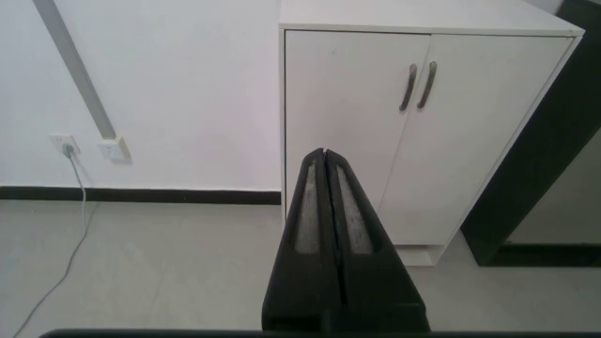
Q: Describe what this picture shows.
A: A dark two-fingered gripper is held in front of a white two-door cabinet, with a white wall, a light floor and a cord plugged into a wall socket on the left.
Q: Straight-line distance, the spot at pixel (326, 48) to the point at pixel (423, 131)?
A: 0.299 metres
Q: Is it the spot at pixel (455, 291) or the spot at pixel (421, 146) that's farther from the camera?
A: the spot at pixel (455, 291)
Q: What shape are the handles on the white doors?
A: Long, thin and slightly curved
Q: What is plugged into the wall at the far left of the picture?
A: A plug with a pale cord
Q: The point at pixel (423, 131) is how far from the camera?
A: 0.691 metres
